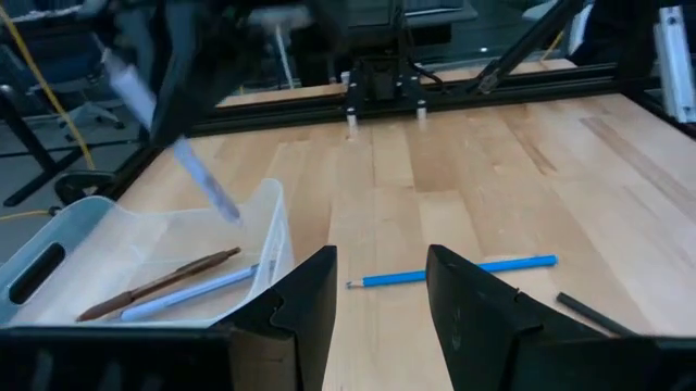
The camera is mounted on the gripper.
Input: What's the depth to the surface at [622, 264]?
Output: roughly 27.9 cm
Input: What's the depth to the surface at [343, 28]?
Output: roughly 19.9 cm
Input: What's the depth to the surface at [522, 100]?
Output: roughly 52.8 cm
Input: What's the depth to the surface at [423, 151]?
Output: roughly 45.3 cm
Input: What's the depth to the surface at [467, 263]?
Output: roughly 9.0 cm
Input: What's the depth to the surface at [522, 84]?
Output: roughly 53.8 cm
